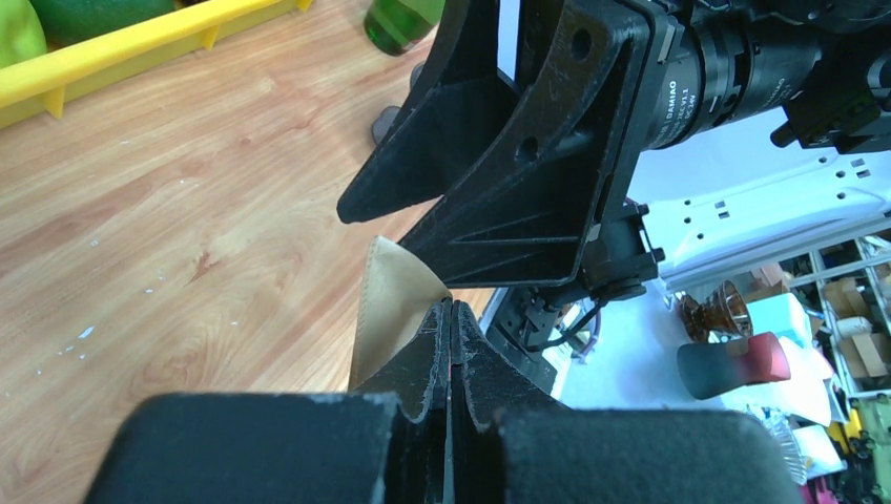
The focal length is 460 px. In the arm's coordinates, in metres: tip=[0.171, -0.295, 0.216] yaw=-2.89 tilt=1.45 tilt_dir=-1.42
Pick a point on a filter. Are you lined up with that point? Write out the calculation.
Filter: at (389, 293)
Where the gripper would land if lowered vertically: (245, 410)
Offset right in the image: about -0.020 m (measured parallel to the ground, though from here the point appears right of the landing spot)
Offset up in the image: about 0.001 m
Image right, in the arm's axes = (cos(yaw), sin(yaw)) = (cos(-2.89), sin(-2.89)) = (-0.969, -0.249)
Image up, in the arm's axes = (-sin(yaw), cos(yaw)) = (0.249, -0.969)
Move = offset right * image right + offset up * image up = -0.020 * (-0.969, -0.249) + 0.001 * (0.249, -0.969) = (0.020, 0.004) m
New position = tip + move = (0.171, -0.295) + (0.020, 0.004) = (0.191, -0.291) m
Length of the move = sqrt(0.020^2 + 0.004^2) = 0.02040 m
Lined up (within 0.02 m)? 0.02040 >= 0.02, so no
